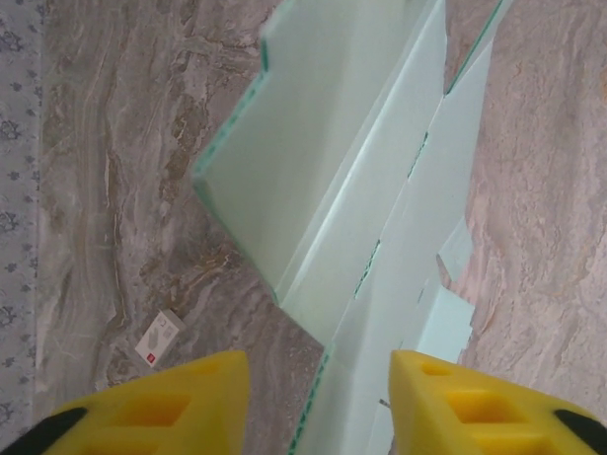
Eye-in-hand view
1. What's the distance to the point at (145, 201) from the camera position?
around 17 in
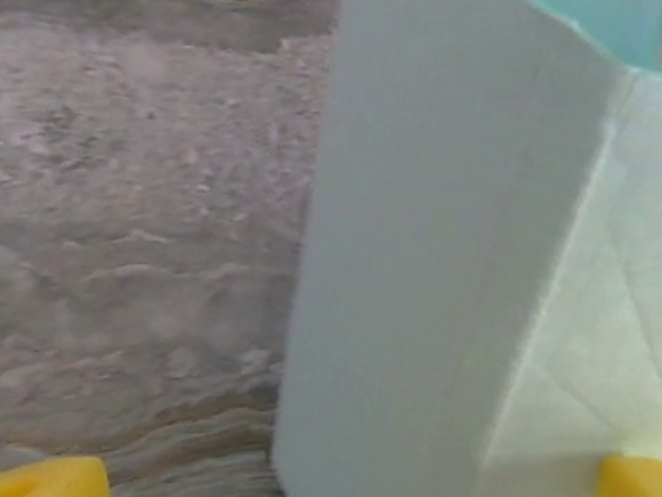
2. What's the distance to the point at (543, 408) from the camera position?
around 3 in
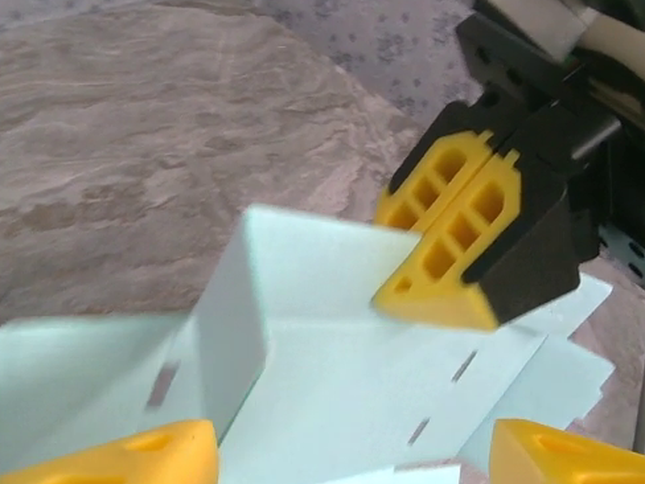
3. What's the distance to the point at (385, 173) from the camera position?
around 23 in
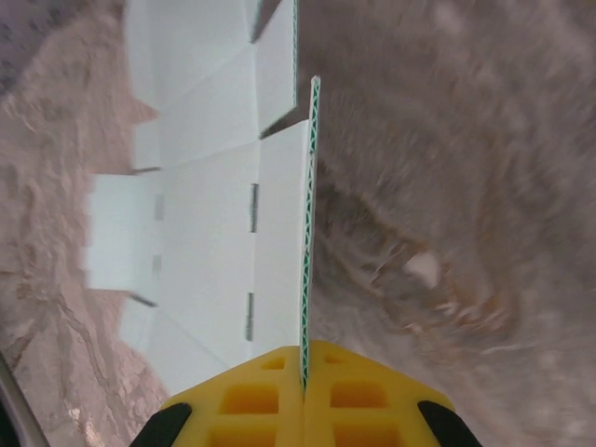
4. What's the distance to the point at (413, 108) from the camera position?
around 10 in
